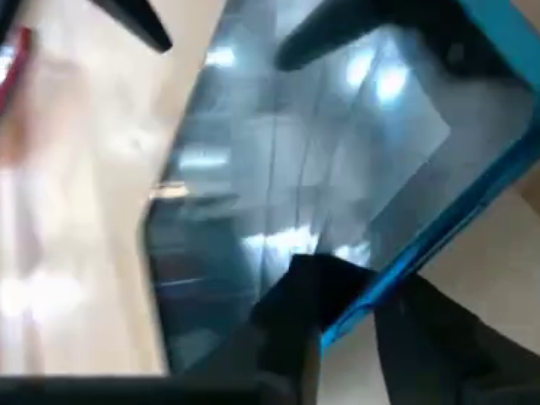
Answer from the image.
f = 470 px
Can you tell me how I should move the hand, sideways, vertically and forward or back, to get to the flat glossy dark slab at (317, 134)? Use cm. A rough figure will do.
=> 1 cm left, then 3 cm up, then 2 cm forward
